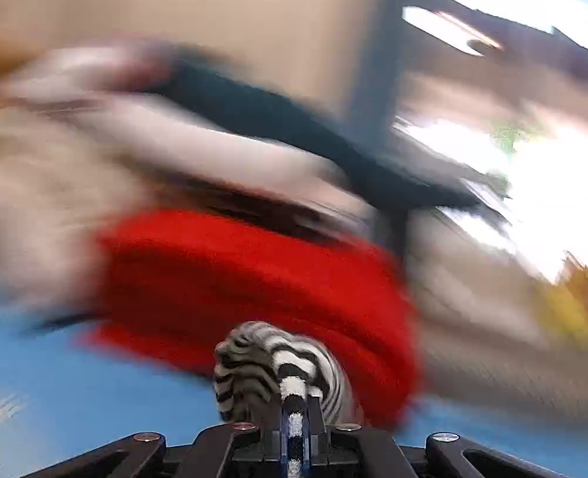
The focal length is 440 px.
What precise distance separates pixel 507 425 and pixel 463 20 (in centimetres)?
188.9

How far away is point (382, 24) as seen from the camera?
1701 mm

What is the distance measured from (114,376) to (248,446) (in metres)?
0.49

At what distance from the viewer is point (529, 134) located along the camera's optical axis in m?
1.75

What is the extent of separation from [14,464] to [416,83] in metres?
1.96

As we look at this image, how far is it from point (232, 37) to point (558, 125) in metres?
1.46

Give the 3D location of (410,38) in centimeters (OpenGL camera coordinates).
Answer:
(50.7, 90.7, -176.2)

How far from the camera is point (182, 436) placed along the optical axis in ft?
1.39

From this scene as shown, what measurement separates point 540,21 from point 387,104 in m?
0.95

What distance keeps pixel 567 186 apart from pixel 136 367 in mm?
1896

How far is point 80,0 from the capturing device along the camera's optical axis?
123.9cm

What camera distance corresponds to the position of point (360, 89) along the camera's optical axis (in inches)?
66.61

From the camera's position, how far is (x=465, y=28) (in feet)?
5.95

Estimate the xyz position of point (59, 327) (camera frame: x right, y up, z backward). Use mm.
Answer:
(-362, -125, -596)

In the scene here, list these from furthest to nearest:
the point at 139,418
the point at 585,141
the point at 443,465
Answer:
the point at 585,141 > the point at 139,418 > the point at 443,465

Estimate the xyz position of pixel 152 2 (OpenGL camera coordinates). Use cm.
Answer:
(-46.0, 80.1, -125.7)

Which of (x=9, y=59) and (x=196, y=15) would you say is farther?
(x=196, y=15)

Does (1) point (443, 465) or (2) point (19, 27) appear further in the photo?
(2) point (19, 27)

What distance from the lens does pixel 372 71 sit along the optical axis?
5.583 feet

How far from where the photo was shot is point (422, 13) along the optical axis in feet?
5.89

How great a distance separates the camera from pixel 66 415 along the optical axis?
403 millimetres

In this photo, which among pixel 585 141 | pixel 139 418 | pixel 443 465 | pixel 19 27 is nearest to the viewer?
pixel 443 465
